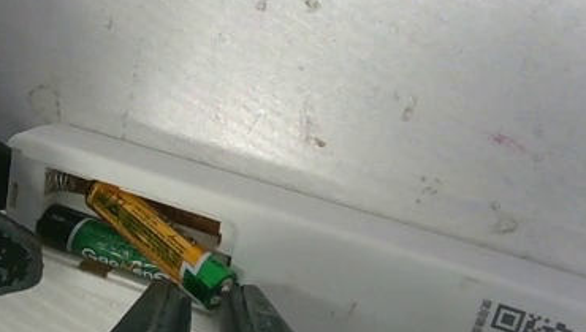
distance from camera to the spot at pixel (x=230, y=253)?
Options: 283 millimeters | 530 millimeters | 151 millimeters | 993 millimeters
151 millimeters

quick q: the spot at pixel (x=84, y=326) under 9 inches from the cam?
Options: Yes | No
Yes

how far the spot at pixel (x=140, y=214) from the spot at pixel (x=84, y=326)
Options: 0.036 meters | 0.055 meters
0.055 meters

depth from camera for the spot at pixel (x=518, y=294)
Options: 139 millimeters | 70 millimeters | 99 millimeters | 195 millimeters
139 millimeters

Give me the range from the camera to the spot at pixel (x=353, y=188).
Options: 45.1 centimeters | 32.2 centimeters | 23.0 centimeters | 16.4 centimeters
16.4 centimeters

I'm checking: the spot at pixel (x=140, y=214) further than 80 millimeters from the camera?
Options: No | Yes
Yes

